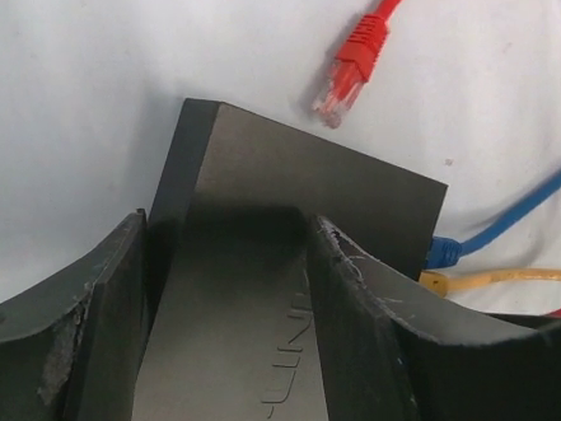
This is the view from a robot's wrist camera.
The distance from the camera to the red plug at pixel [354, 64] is 17 cm.
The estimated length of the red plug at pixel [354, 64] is 4 cm.
